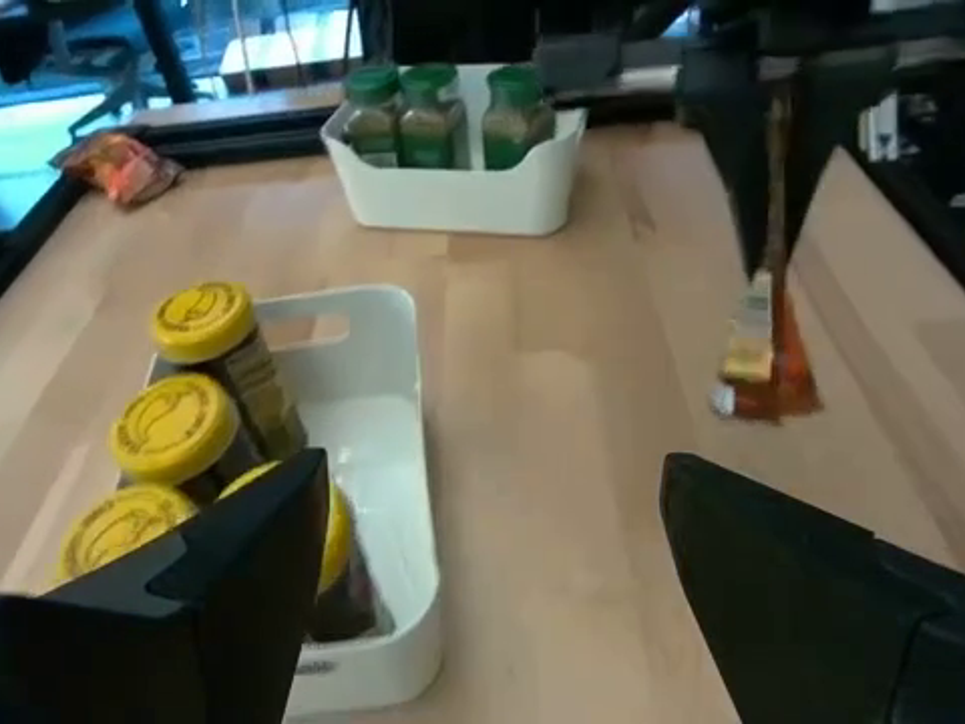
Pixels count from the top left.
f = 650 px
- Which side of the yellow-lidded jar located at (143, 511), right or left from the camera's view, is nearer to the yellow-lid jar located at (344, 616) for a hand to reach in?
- right
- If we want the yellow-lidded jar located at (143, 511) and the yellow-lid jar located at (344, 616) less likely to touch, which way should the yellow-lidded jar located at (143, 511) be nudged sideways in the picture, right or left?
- left
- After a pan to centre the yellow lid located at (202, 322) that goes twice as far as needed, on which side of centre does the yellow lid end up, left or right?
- right
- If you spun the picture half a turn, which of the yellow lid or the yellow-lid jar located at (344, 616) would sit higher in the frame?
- the yellow-lid jar
